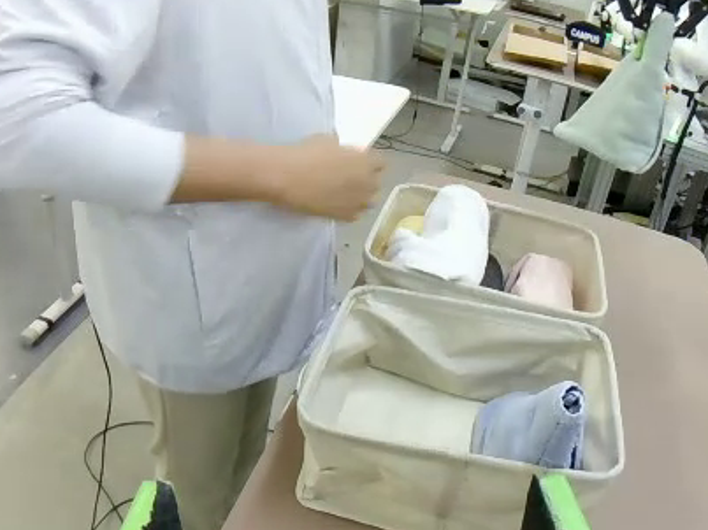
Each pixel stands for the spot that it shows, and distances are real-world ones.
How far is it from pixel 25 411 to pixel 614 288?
1575 millimetres

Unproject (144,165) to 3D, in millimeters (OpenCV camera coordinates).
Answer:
(-169, -83, 496)

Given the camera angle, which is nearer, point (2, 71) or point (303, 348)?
point (2, 71)

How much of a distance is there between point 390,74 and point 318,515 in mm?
4087

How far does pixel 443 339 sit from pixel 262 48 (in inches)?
14.15

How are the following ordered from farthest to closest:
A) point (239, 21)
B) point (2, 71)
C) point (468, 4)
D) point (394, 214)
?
point (468, 4), point (394, 214), point (239, 21), point (2, 71)

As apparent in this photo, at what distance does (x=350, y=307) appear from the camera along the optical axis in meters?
0.671

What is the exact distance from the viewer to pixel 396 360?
0.711 metres

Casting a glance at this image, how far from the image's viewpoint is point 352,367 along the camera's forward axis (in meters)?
0.703

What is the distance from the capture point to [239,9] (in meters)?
0.578

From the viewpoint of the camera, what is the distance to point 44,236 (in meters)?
2.443

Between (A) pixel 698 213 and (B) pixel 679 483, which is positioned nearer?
(B) pixel 679 483

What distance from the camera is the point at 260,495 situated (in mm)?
572

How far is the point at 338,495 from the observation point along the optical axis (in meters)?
0.555

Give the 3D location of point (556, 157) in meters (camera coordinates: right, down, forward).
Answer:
(1.172, -0.641, 3.558)

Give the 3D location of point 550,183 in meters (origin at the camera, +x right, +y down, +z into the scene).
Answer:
(1.019, -0.434, 3.191)

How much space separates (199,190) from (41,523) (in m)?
1.253

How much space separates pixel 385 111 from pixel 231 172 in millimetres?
1014

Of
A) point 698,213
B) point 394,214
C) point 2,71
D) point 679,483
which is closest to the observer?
point 2,71

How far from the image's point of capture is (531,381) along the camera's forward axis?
688mm

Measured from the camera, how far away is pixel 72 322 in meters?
2.009

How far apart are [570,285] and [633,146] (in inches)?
7.94

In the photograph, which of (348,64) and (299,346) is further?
(348,64)
